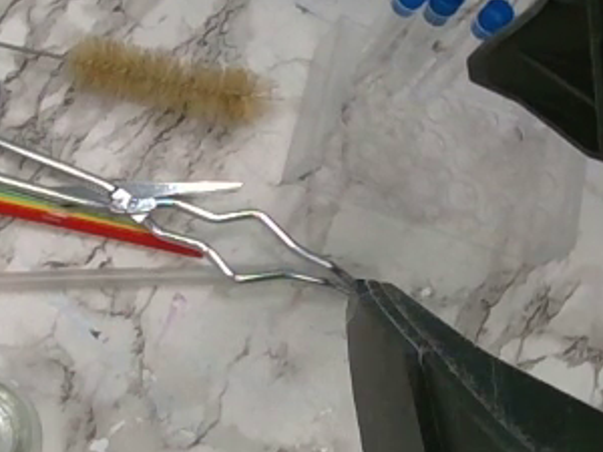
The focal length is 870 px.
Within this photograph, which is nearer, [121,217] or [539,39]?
[539,39]

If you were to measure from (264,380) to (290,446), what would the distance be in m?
0.030

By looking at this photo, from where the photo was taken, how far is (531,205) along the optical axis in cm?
45.2

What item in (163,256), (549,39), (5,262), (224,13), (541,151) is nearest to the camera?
(549,39)

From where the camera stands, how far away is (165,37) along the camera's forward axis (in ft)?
1.350

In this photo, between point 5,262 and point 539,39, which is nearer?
point 539,39

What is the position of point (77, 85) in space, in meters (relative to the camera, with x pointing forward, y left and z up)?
(0.391, 0.104, 0.065)

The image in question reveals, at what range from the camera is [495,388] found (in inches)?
3.90

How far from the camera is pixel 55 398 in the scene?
35.3cm

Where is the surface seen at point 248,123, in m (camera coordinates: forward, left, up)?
(0.413, 0.026, 0.049)

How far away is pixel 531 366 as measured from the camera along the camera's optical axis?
428 millimetres

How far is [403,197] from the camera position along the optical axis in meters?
0.429

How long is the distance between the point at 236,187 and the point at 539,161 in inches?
6.41

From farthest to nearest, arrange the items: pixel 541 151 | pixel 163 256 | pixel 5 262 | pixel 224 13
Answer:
1. pixel 541 151
2. pixel 224 13
3. pixel 163 256
4. pixel 5 262

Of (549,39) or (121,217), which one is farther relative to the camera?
(121,217)

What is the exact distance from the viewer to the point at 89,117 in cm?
38.9

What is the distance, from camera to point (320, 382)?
0.392m

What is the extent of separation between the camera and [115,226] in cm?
37.3

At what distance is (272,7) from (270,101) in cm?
5.2

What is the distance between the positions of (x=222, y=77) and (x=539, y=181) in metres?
0.174

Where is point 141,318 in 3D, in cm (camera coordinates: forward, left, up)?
(37.3, 7.0, -4.0)

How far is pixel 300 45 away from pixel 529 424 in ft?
1.191

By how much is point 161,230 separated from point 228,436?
93 millimetres
